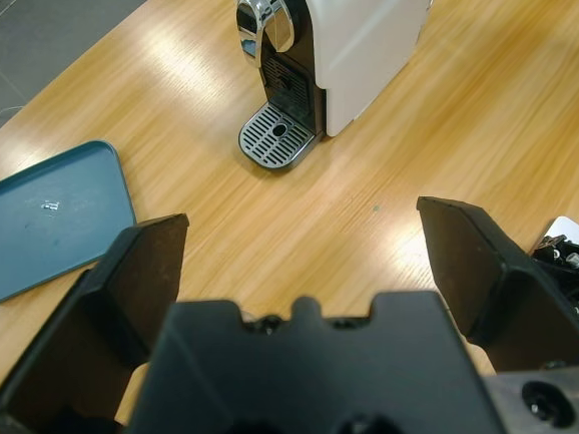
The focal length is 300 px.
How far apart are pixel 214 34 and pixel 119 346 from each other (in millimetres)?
524

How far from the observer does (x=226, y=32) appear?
48.9 centimetres

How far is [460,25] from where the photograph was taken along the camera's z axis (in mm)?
442

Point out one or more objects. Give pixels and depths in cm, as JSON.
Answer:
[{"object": "machine", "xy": [348, 46], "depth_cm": 28.3}]

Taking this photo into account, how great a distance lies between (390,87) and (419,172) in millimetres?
134

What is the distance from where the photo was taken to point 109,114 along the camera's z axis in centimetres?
46.3

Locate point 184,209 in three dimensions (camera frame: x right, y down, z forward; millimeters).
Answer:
(-137, -9, 398)

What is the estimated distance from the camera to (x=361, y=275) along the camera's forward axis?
344 mm

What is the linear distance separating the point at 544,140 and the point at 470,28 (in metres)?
0.201

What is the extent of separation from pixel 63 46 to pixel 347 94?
6.224 ft

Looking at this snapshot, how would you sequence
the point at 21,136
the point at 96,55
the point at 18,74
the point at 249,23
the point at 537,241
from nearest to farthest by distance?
the point at 249,23
the point at 537,241
the point at 21,136
the point at 96,55
the point at 18,74

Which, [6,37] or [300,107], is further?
[6,37]

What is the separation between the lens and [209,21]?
0.500m

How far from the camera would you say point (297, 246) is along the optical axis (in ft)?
1.195

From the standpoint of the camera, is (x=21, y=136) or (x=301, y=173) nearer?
(x=301, y=173)

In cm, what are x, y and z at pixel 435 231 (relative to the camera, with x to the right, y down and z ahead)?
(5.4, 0.5, 10.7)

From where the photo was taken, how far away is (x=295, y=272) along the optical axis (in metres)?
0.354

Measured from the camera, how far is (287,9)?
0.784ft
